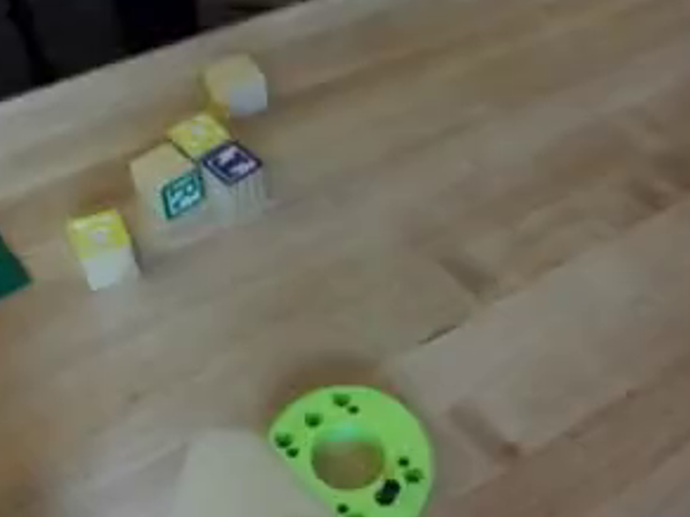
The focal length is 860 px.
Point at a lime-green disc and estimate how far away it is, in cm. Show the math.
Pixel: (341, 419)
Endpoints: (302, 394), (419, 511)
Span in the image = √((419 - 302)² + (511 - 394)²) = 165 px
Actual span ≈ 9.0 cm
Depth = focal length · actual span / span in the image = 860 · 9.0 / 165 = 46.9 cm
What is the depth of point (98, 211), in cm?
56.0
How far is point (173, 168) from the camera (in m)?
0.543
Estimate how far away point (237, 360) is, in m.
0.504
